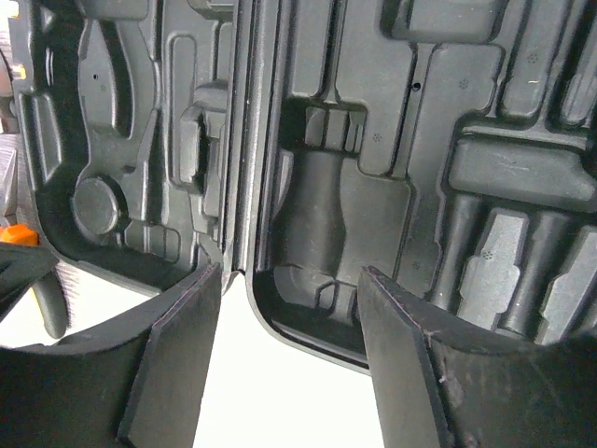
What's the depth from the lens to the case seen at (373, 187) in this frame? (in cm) 16.0 centimetres
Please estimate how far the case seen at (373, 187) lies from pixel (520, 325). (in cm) 8.1 centimetres
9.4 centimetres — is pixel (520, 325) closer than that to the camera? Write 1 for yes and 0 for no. 0
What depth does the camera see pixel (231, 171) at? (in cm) 16.9 centimetres
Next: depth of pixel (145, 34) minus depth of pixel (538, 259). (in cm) 5.1 centimetres
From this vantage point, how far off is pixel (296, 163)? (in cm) 16.9 centimetres
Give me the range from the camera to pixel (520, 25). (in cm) 12.4 centimetres
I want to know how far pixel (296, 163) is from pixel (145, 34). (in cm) 10.9 centimetres
